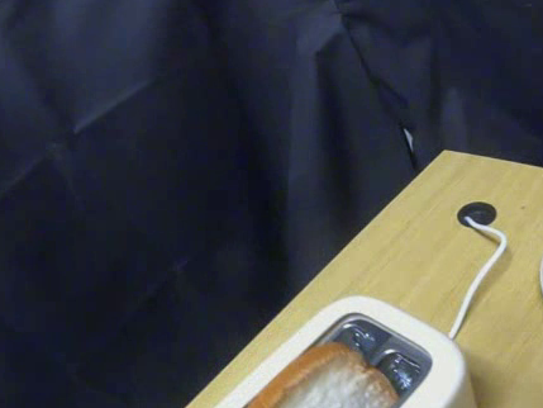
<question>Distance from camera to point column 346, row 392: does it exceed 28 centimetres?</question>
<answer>no</answer>
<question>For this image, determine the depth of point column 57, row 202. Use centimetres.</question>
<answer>70.2 centimetres</answer>
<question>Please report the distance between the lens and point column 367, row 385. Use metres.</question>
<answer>0.210 metres</answer>
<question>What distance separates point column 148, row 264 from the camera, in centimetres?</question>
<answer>79.3 centimetres</answer>
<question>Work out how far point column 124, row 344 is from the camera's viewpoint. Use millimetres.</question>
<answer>777 millimetres</answer>
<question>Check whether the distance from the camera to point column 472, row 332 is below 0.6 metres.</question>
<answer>yes</answer>
